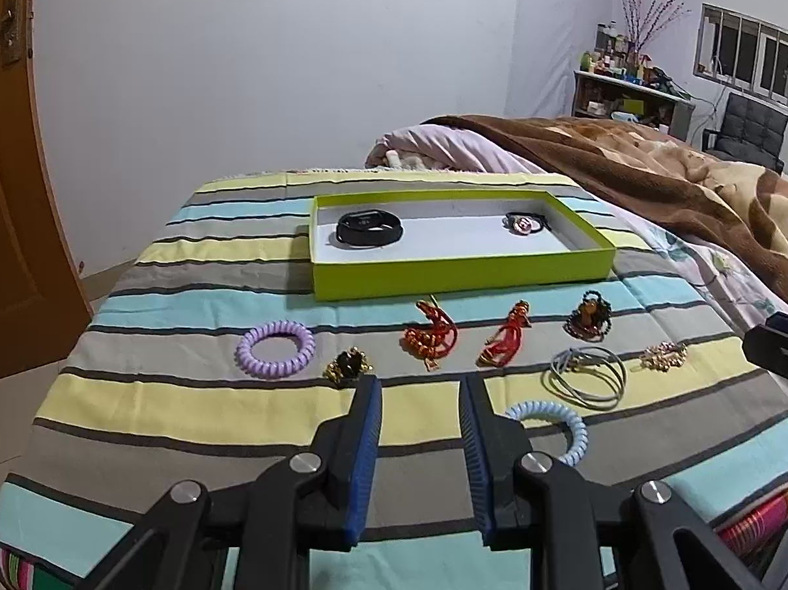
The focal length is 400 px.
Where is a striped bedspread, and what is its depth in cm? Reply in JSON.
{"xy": [150, 403], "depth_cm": 20.5}
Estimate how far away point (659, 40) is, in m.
1.955
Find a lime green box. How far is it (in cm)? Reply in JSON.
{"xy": [454, 244], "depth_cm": 40.0}
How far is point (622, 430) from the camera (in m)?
0.215
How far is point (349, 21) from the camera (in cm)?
123.3
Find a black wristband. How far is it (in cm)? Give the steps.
Location: (364, 224)
Endpoints: (337, 227), (402, 227)
Size in pixels = 402 - 337 = 65 px
Actual size ≈ 6.4 cm
Distance from the camera = focal length * actual size / size in pixels = 400 * 6.4 / 65 = 39.4 cm
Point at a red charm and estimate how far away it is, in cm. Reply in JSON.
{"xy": [501, 347], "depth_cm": 27.0}
